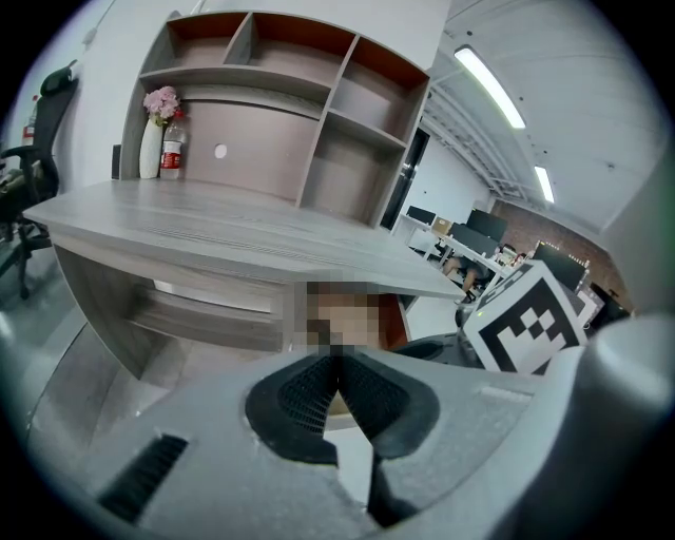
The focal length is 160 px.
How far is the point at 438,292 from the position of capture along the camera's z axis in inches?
8.79

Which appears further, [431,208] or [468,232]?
[431,208]

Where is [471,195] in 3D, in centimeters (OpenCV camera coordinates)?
(372.6, -200.6, 342.6)

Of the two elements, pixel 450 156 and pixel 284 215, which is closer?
pixel 284 215

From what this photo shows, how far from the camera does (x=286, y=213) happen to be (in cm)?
32.3

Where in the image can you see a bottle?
(171, 153)

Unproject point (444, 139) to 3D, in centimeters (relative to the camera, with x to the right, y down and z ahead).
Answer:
(235.1, -282.4, 254.5)

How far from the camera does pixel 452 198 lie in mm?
3405

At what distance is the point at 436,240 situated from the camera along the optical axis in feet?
8.884

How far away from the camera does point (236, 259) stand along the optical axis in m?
0.132

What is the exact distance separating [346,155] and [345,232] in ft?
1.100

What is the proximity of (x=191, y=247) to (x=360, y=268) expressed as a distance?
190 mm

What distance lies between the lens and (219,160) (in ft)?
1.295

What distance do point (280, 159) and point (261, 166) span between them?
6.6 cm

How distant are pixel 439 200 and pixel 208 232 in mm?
4504

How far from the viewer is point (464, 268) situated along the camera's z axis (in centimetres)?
211.4

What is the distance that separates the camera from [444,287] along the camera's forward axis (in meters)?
0.252

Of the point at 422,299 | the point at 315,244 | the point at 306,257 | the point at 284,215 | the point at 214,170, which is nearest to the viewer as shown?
the point at 306,257
